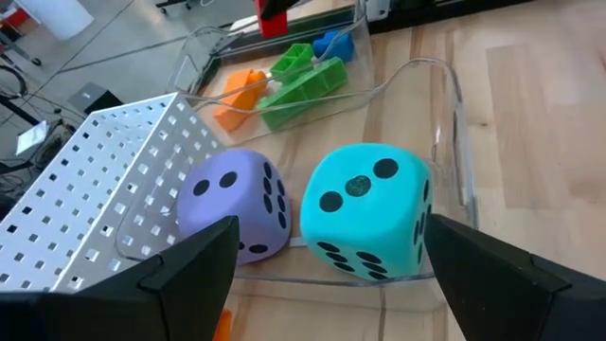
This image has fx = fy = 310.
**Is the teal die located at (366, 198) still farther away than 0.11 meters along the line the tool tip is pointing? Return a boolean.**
False

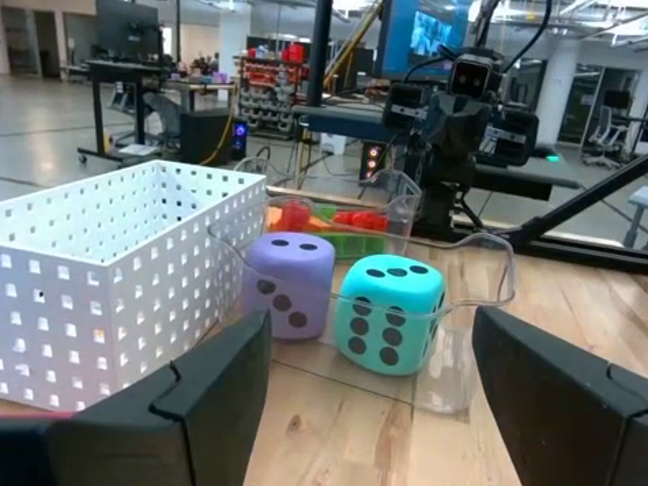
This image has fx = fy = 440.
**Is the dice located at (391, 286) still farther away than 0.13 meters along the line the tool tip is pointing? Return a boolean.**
True

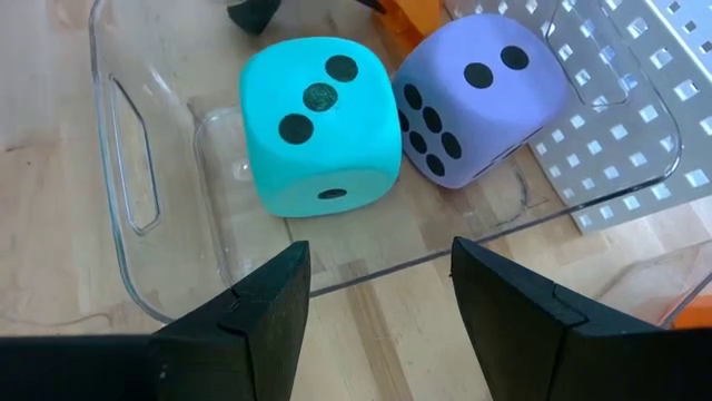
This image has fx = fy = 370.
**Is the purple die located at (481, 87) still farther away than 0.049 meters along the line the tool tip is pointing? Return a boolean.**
True

